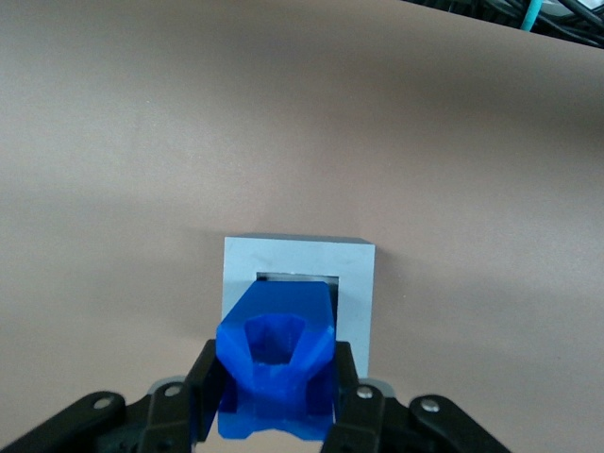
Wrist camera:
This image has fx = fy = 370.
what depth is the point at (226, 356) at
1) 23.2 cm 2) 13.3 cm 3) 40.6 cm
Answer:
2) 13.3 cm
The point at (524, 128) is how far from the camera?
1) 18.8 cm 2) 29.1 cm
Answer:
2) 29.1 cm
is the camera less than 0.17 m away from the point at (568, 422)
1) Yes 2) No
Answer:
2) No
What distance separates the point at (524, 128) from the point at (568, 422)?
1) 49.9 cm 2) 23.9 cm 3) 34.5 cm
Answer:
2) 23.9 cm
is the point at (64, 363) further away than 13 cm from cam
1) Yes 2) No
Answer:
1) Yes
